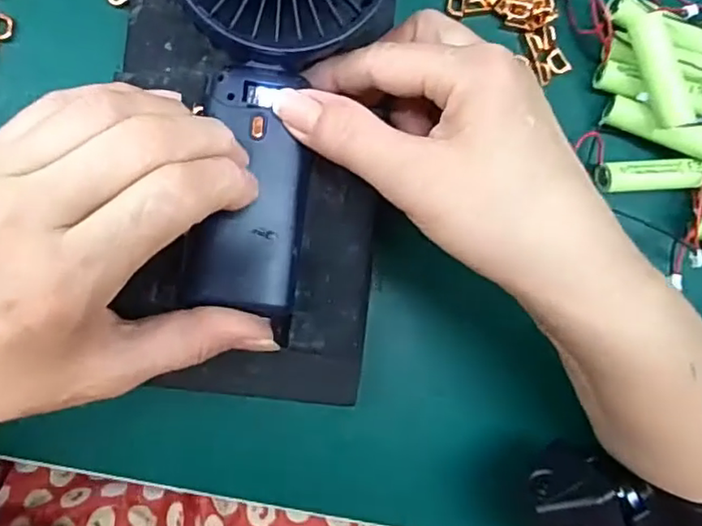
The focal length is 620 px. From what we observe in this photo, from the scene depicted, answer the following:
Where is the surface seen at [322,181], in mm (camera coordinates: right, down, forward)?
(-13, -34, 249)

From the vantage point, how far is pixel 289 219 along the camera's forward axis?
0.230 metres

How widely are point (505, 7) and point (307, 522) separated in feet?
0.871

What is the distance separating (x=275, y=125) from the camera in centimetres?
22.4

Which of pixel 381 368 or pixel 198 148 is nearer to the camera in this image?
pixel 198 148

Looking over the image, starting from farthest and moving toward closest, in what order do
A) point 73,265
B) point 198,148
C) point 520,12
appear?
point 520,12
point 198,148
point 73,265

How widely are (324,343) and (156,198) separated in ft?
0.356

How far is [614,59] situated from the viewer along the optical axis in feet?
0.982

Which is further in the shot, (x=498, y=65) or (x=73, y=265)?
(x=498, y=65)

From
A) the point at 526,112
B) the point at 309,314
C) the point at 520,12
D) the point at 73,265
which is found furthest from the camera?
the point at 520,12

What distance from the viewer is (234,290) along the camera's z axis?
22.8 centimetres

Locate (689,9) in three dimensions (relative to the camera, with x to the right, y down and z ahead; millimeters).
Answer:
(163, -126, 317)

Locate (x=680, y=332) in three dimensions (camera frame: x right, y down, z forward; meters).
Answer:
(0.108, 0.022, 0.228)

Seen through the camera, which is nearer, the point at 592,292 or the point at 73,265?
the point at 73,265

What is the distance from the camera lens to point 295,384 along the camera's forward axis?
0.261m

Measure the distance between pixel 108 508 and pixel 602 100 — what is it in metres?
0.303

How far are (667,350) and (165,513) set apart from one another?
22.1cm

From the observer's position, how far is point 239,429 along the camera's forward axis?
0.919 ft

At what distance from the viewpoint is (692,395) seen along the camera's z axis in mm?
229

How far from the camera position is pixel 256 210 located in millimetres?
226

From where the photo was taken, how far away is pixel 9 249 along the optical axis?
15.8 centimetres

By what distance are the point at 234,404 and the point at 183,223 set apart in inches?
5.13

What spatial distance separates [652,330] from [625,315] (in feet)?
0.035
